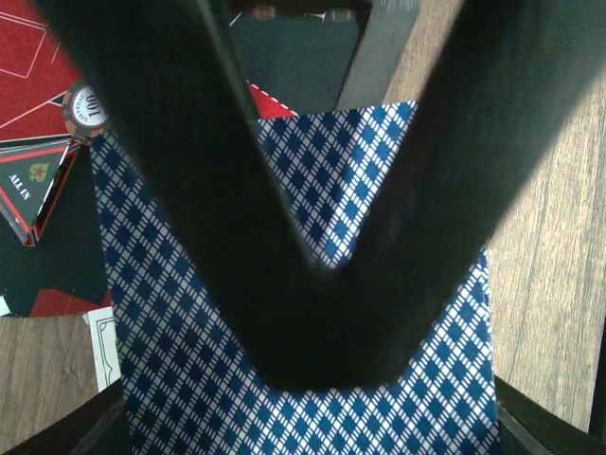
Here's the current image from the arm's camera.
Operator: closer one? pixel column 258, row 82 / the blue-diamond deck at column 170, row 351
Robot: The blue-diamond deck at column 170, row 351, by the look of it.
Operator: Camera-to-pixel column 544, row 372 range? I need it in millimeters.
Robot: The camera is 199 millimetres from pixel column 544, row 372.
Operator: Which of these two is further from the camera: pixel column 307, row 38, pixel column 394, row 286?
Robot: Pixel column 307, row 38, it's more distant.
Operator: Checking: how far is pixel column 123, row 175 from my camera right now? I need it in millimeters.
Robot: About 60 millimetres from the camera.
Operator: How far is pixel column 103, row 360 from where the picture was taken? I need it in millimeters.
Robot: I'd estimate 198 millimetres.
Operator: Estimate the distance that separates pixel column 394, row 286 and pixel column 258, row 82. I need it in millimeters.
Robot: Roughly 217 millimetres.
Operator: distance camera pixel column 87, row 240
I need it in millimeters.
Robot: Its depth is about 224 millimetres.
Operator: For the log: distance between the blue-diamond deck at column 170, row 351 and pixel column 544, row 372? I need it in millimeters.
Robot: Around 213 millimetres.
